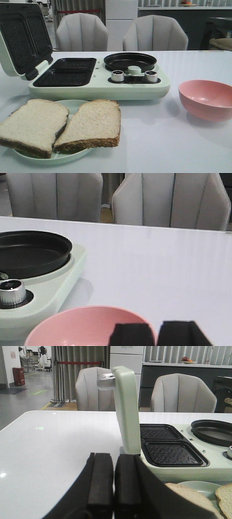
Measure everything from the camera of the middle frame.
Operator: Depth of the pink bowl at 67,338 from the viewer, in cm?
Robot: 37.2 centimeters
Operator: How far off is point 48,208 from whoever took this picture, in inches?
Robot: 71.2 inches
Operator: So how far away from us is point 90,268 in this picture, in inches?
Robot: 25.2 inches
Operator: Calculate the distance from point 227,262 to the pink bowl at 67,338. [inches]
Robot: 17.1 inches
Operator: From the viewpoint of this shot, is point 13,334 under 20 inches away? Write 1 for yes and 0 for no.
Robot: 1
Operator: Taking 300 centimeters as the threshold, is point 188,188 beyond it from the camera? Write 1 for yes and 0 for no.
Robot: 0
